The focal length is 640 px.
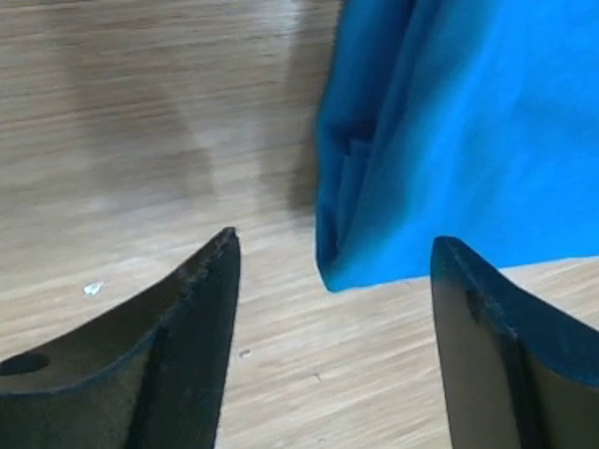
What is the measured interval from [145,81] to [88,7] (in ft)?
0.07

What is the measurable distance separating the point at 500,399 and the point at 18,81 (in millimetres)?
104

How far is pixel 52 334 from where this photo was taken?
172 mm

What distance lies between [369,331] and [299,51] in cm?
11.8

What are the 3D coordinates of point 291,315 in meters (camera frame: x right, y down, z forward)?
(-0.002, 0.028, 0.206)

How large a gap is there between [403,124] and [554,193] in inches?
2.20

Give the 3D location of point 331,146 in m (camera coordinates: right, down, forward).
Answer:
(0.008, -0.020, 0.158)

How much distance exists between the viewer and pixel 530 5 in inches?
5.20

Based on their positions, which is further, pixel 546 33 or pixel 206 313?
pixel 546 33

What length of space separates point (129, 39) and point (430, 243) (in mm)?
88

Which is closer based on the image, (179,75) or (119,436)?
(119,436)

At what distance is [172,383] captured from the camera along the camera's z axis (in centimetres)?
9.0

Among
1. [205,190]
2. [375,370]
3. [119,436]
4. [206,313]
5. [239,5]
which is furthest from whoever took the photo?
[375,370]

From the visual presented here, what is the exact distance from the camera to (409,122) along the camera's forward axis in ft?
0.46

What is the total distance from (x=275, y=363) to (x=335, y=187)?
81 mm

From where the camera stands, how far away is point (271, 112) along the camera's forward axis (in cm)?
15.3

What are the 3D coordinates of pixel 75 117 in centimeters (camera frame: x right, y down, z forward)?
(-4.7, -2.3, 13.5)

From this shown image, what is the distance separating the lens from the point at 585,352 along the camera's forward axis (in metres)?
0.08

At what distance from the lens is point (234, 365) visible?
0.692ft

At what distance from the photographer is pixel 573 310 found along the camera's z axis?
0.935 feet

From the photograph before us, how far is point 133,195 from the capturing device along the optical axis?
6.04 inches

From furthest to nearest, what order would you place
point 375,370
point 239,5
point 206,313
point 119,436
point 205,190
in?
point 375,370, point 205,190, point 239,5, point 206,313, point 119,436

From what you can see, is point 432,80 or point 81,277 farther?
point 81,277
